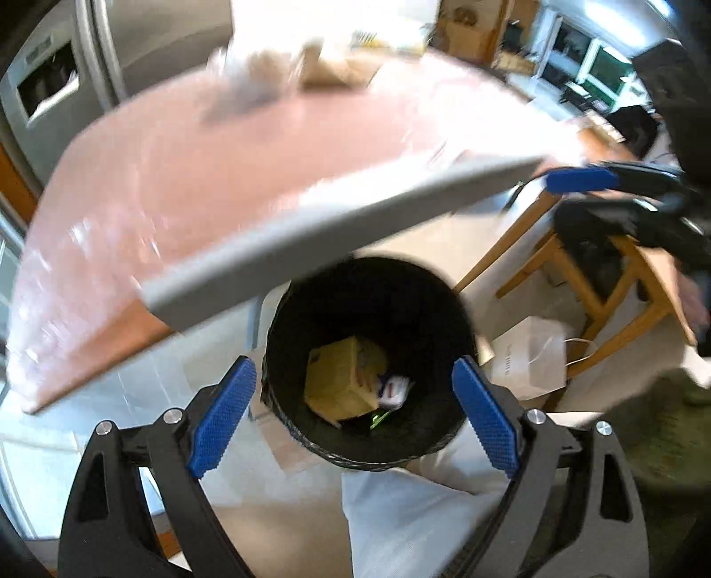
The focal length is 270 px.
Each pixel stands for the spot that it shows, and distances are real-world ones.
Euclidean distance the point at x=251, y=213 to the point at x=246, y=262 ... 45 mm
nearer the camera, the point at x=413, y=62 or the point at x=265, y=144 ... the point at x=265, y=144
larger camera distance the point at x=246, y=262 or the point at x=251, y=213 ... the point at x=251, y=213
